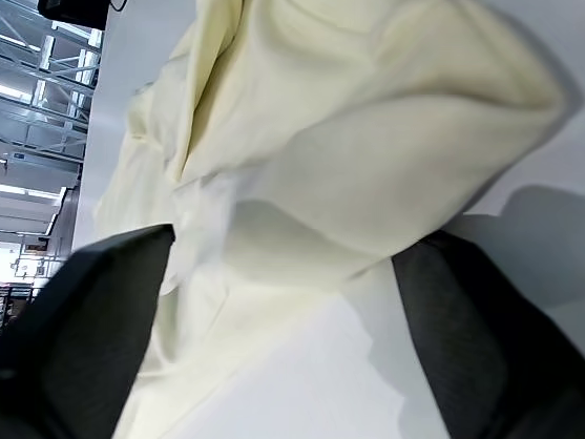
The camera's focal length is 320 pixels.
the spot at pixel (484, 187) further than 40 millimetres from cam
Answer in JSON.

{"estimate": true}

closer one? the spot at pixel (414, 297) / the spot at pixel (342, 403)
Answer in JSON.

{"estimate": "spot at pixel (414, 297)"}

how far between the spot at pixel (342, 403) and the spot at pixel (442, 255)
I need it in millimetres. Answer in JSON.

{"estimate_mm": 65}

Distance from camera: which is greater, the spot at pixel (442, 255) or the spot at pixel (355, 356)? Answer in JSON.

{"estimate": "spot at pixel (355, 356)"}

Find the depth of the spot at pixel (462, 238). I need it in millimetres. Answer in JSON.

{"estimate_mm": 68}

